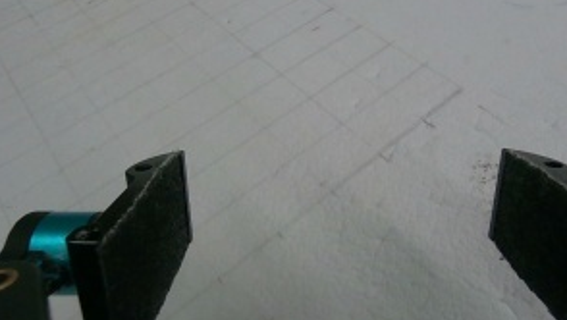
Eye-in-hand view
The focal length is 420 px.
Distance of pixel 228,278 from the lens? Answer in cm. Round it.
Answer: The camera is 13 cm from pixel 228,278.
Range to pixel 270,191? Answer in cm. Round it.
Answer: 15 cm.
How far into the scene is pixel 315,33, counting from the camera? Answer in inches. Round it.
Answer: 8 in or so.
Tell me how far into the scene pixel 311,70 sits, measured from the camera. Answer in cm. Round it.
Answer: Around 19 cm.
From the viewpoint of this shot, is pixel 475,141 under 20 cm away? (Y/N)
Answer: Y.
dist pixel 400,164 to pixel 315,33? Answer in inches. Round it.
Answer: It's about 3 in.
